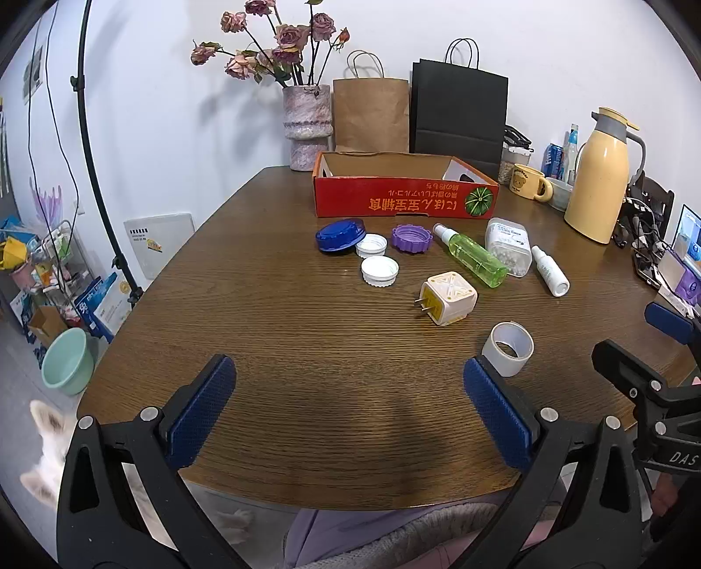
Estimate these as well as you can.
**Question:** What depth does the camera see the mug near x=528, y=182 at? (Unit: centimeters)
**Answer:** ~56.8 centimeters

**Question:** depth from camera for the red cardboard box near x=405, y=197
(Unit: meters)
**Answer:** ~0.420 meters

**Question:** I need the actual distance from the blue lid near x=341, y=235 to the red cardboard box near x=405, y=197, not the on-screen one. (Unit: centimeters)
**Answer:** ~15.7 centimeters

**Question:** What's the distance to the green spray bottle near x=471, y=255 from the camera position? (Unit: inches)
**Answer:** ~12.1 inches

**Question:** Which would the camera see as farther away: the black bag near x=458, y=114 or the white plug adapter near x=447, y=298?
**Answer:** the black bag

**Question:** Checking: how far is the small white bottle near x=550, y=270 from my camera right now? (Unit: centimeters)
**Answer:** ~28.5 centimeters

